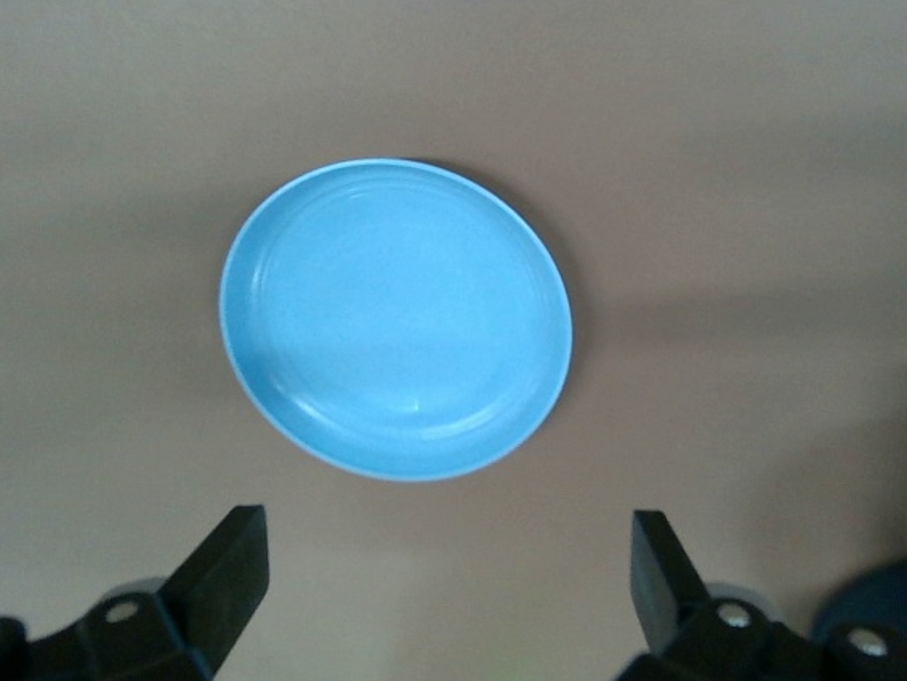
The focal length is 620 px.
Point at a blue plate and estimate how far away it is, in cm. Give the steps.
Position in the image: (398, 311)
Edges: (221, 319), (569, 319)
Size in pixels = 569 - 221 = 348 px
Real size ≈ 19.8 cm
Distance = focal length × real size / size in pixels = 620 × 19.8 / 348 = 35.3 cm
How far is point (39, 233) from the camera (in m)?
0.368
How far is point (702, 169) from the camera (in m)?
0.330
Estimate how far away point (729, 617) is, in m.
0.103
